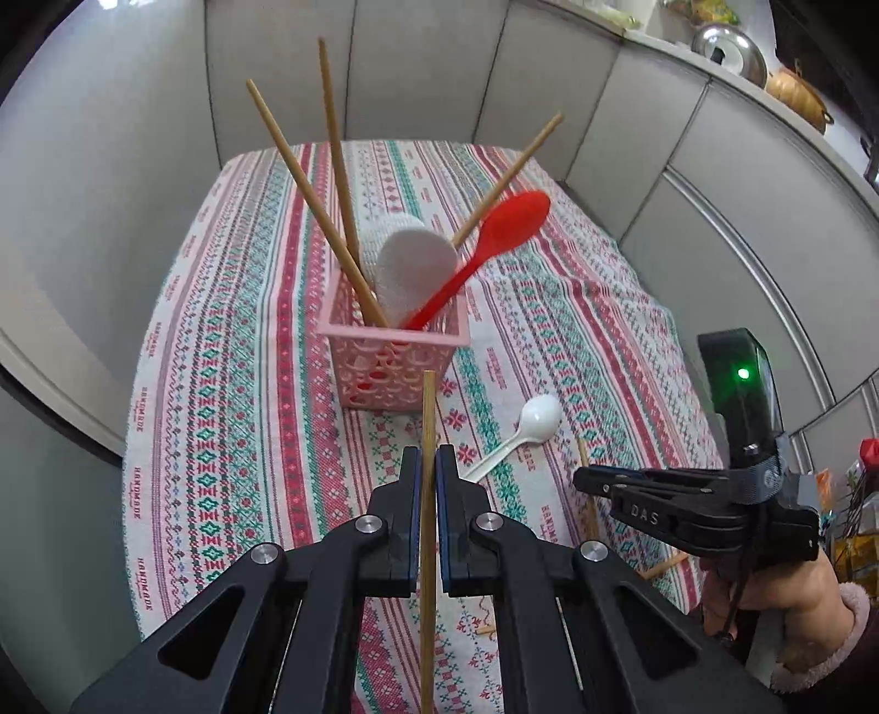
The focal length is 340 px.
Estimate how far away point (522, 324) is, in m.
0.320
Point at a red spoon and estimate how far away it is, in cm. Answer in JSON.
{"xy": [517, 216], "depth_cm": 15.6}
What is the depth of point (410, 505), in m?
0.085
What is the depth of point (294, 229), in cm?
34.9
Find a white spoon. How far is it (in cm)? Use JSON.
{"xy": [541, 412], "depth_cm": 25.9}
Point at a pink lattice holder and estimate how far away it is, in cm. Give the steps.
Position in the image: (379, 365)
Edges: (317, 328), (449, 362)
Apparent size = sqrt((449 - 317)**2 + (362 - 328)**2) = 136 px
True size ~ 7.4 cm
Distance = focal length * true size / apparent size = 340 * 7.4 / 136 = 18.5 cm
